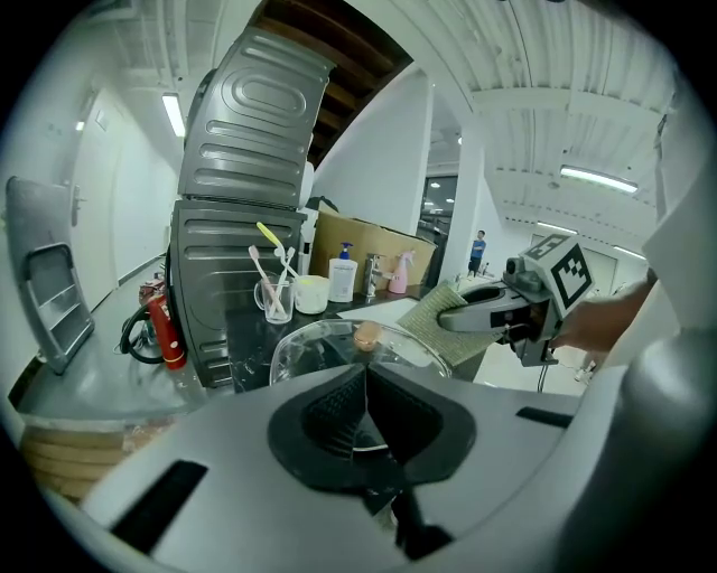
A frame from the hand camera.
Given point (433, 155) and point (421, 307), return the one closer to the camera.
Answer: point (421, 307)
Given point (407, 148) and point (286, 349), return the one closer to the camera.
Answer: point (286, 349)
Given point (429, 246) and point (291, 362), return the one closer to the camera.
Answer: point (291, 362)
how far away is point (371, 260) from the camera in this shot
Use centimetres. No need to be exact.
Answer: 65
